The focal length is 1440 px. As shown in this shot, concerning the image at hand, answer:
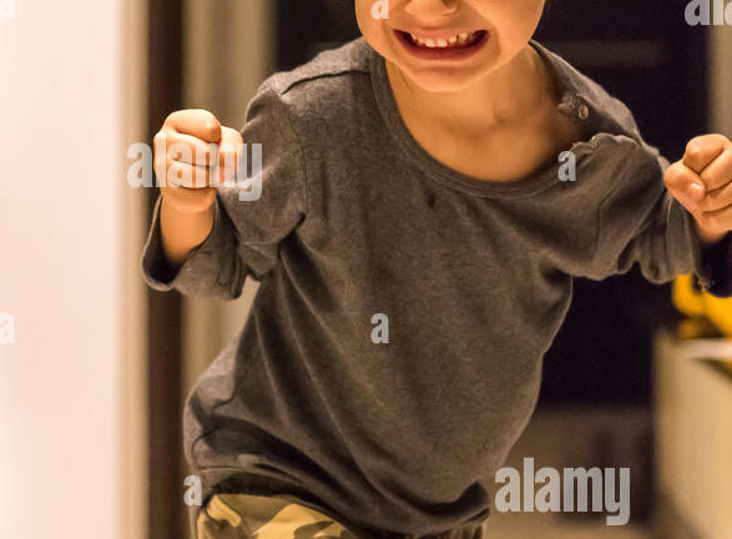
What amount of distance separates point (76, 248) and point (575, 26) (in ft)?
3.07

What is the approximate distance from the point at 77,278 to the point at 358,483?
89 centimetres

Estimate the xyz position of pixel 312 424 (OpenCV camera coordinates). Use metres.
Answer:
(-0.04, 0.13, 1.17)

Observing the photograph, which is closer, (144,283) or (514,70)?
(514,70)

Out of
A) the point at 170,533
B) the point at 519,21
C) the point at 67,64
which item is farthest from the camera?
the point at 170,533

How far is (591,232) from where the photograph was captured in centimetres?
115

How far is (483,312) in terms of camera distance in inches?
46.0

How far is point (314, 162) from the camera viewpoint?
1113 millimetres

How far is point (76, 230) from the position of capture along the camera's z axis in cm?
195

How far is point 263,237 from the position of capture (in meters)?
1.11

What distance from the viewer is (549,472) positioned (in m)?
2.57

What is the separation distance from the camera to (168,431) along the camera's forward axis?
94.2 inches

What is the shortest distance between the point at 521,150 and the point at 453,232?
9cm

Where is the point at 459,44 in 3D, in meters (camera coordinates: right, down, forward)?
(0.07, -0.17, 1.07)

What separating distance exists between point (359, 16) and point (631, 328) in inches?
63.4

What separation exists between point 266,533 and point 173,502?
1.36 metres

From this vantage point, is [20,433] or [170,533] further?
[170,533]

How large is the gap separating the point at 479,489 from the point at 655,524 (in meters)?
1.36

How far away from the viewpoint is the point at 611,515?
8.59 feet

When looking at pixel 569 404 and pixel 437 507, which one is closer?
pixel 437 507

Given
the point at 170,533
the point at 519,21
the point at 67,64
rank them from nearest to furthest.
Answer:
the point at 519,21 < the point at 67,64 < the point at 170,533

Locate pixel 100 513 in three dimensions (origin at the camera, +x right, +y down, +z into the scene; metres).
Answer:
(-0.37, 0.34, 1.97)

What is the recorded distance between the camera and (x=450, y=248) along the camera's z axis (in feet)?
3.77
